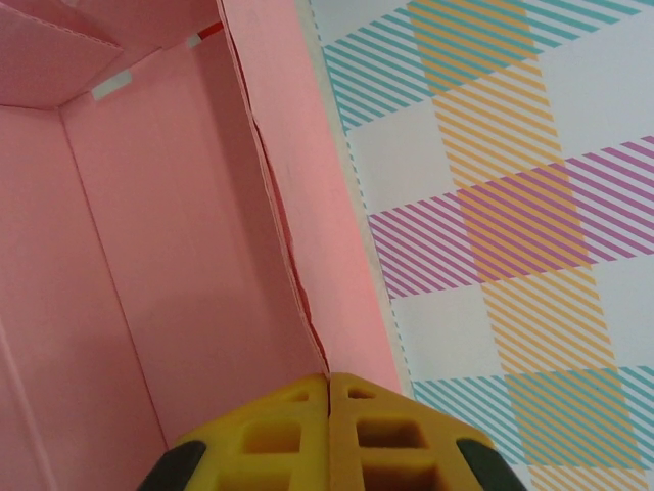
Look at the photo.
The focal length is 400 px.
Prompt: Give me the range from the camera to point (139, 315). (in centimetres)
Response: About 15.6cm

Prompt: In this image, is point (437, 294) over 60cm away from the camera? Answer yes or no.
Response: No

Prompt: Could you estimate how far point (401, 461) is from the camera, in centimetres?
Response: About 5.8cm

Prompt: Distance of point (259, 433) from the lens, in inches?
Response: About 2.8in

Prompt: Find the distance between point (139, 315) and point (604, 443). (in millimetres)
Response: About 380mm

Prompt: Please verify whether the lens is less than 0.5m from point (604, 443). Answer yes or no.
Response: Yes

